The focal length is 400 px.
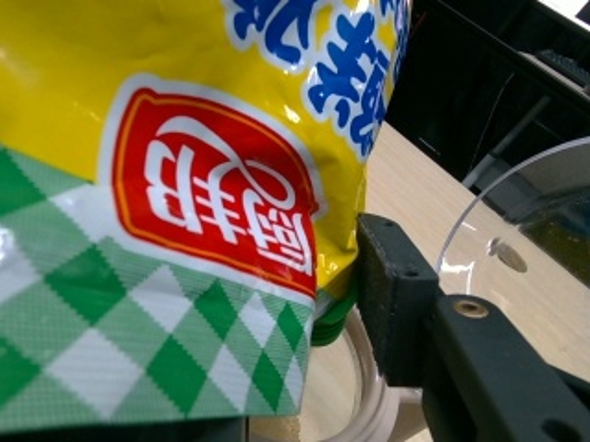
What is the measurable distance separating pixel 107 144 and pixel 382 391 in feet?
0.290

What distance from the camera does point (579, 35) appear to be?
1380mm

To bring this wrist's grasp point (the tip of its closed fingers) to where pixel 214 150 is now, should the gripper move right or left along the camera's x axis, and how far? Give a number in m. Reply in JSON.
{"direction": "left", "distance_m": 0.022}

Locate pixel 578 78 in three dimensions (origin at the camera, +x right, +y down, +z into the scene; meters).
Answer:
(0.865, -0.437, 1.239)

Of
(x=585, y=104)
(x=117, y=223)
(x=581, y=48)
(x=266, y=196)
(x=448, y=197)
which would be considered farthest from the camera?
(x=581, y=48)

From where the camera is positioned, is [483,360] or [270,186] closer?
[483,360]

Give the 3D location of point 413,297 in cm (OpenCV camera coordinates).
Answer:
(2.4, 1.6, 8.3)

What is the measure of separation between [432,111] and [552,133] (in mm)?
490

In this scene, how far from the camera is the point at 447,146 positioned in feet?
6.227

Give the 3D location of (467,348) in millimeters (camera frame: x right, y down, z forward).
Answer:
(28, 21, 65)

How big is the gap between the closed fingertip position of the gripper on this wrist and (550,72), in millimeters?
1344

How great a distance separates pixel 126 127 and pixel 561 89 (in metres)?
1.353

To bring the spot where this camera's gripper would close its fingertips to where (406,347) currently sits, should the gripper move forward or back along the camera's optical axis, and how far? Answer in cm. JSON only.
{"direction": "back", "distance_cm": 2.8}

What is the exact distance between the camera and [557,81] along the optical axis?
3.685ft

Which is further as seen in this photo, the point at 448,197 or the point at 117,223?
the point at 448,197

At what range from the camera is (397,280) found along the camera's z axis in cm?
8.2

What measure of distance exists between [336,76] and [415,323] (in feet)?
0.188

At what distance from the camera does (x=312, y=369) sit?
0.746ft

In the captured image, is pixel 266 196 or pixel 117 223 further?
pixel 266 196

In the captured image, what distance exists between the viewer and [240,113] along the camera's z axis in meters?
0.079

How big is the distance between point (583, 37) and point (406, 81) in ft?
2.334

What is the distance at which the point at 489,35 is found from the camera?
1168 mm

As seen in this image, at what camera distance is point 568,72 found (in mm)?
1260

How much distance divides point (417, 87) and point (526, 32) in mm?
470

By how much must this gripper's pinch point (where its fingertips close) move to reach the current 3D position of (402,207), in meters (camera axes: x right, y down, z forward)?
(0.105, -0.023, 0.302)

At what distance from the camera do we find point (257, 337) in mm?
64

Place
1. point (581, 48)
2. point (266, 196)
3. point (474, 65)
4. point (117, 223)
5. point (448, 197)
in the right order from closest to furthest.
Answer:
point (117, 223), point (266, 196), point (448, 197), point (581, 48), point (474, 65)
